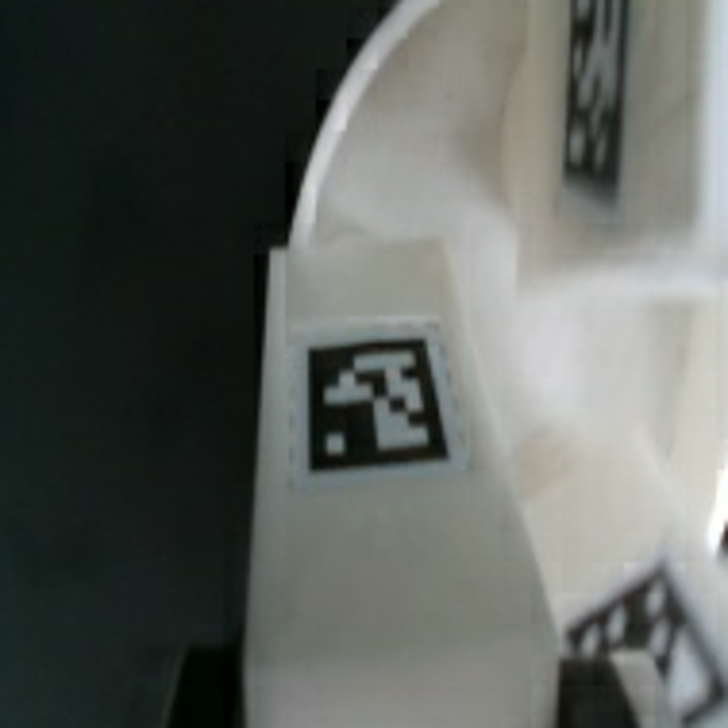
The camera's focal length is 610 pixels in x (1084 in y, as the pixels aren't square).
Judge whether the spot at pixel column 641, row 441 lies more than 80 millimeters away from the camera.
yes

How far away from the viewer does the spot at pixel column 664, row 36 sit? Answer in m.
0.074 meters.

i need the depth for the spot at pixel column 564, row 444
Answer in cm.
It's roughly 15.2 centimeters from the lens.

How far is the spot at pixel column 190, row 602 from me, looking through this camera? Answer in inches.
6.4 inches, roughly.

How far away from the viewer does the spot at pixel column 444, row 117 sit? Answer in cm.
Close to 14.6 centimeters.

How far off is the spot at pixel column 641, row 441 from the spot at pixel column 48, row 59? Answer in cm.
Roughly 14.1 centimeters.

